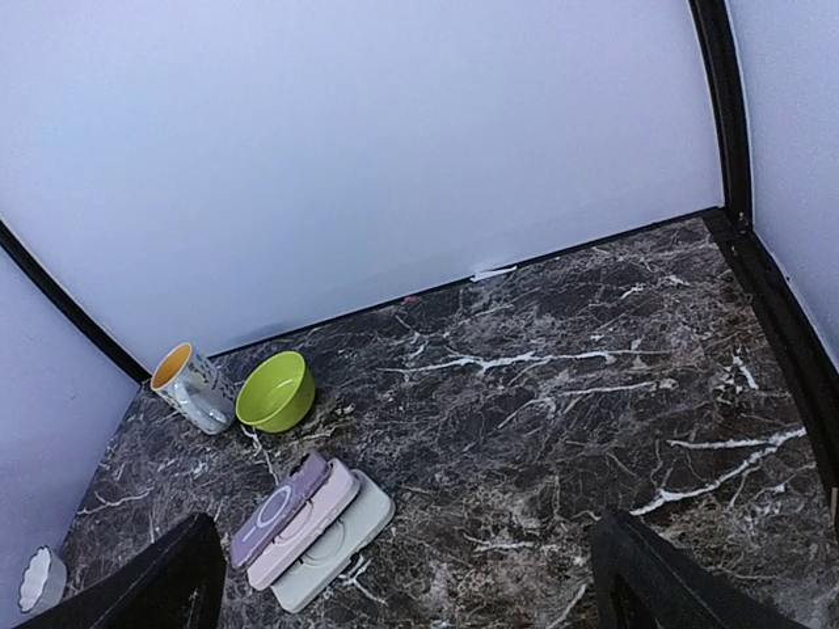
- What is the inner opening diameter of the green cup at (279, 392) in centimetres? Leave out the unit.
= 10
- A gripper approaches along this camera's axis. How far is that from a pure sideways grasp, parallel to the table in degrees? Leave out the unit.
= 36
